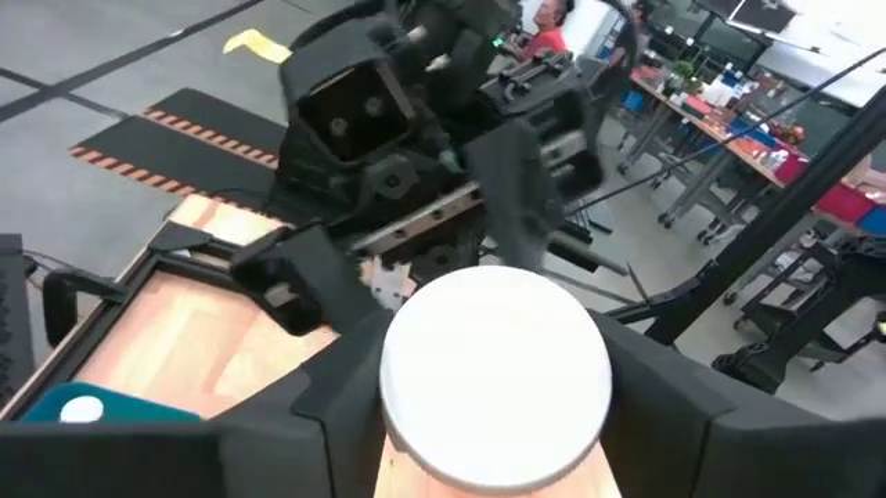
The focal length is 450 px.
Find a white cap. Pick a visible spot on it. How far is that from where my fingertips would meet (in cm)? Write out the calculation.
Where the fingertips would meet: pixel (488, 331), depth ≈ 11.0 cm
White cap: pixel (496, 374), depth ≈ 8.2 cm
Ahead = object depth - fingertip depth = 8.2 - 11.0 = -2.8 cm
Right of the fingertips ≈ -0.1 cm
Down from the fingertips ≈ 0.3 cm
Straight-line distance = √(ahead² + right² + down²) = √((-2.8)² + (-0.1)² + 0.3²) = 2.8 cm
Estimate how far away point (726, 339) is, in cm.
301.0
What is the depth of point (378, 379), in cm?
8.4
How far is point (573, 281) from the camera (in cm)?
286.4
